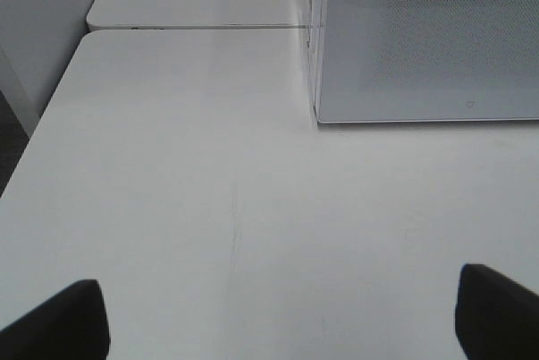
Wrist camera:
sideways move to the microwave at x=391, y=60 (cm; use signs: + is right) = 11.9
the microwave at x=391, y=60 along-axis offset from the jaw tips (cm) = 38.5
